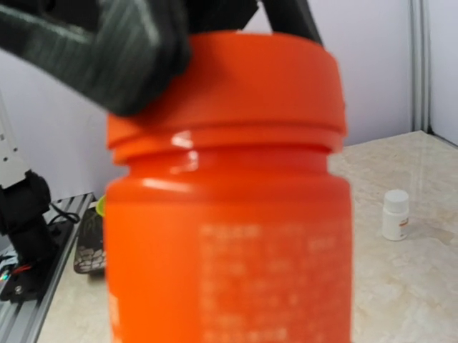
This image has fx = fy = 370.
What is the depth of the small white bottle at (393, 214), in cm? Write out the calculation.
Real span ≈ 3.3 cm
Endpoints: (382, 214), (409, 216)
Span in the image = √((409 - 382)² + (216 - 214)²) = 27 px
Distance = focal length × real span / span in the image = 370 × 3.3 / 27 = 45.2 cm
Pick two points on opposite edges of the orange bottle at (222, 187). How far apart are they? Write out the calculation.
Real span ≈ 4.6 cm
Endpoints: (109, 187), (348, 187)
Span in the image = 348 - 109 = 239 px
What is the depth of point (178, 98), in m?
0.056
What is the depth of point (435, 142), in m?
0.662
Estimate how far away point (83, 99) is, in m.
0.664
